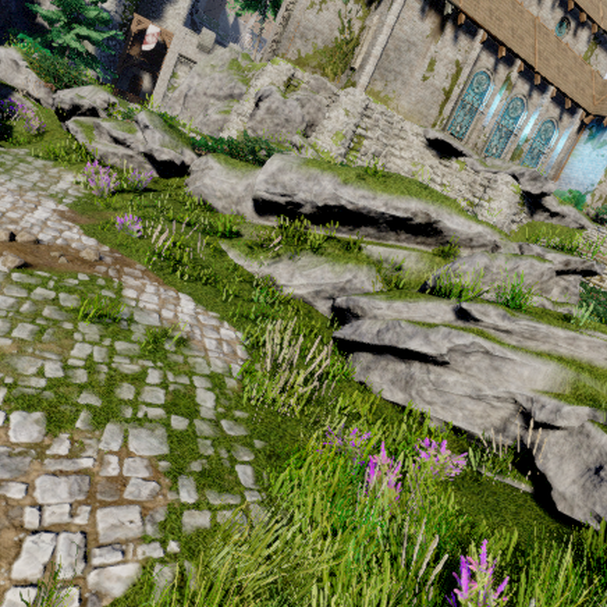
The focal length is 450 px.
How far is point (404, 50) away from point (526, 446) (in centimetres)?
2013

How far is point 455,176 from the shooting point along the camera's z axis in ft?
69.8

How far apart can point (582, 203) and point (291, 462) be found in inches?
1051

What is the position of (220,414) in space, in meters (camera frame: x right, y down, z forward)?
(-1.02, 1.37, 5.94)

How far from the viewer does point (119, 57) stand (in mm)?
44759

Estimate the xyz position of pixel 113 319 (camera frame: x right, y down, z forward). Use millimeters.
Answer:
(-2747, 193, 6856)

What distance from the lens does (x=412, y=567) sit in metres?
4.10

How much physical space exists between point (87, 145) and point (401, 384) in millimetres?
12382

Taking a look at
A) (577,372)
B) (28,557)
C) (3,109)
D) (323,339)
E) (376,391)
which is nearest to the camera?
(28,557)

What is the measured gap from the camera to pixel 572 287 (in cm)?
1080

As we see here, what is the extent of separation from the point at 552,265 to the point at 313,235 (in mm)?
6132

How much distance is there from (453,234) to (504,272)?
272cm

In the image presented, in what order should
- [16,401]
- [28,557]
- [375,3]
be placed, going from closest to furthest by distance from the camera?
[28,557] → [16,401] → [375,3]

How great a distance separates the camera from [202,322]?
7966 mm

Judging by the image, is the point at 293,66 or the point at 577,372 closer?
the point at 577,372

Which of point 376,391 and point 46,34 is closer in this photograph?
point 376,391

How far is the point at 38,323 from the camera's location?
19.8 ft

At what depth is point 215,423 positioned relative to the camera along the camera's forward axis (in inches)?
224

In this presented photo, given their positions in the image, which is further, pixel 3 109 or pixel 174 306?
pixel 3 109

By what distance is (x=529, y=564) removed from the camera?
4.85 m

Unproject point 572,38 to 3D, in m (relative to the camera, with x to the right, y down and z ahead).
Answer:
(17.62, -17.32, 26.03)

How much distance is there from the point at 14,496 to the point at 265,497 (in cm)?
215

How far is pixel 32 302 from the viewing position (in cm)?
643
